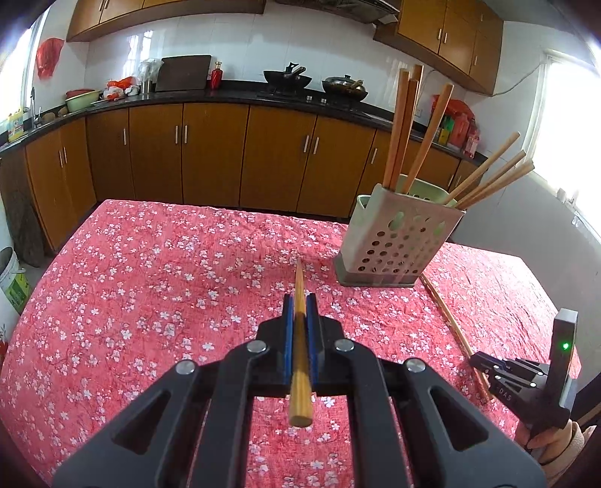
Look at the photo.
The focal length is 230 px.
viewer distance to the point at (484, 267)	16.7 in
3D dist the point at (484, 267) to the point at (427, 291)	10.6 in
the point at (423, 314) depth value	11.0 in
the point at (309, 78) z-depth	46.0 in
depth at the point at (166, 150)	44.0 in
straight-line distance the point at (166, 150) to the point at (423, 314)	56.5 in
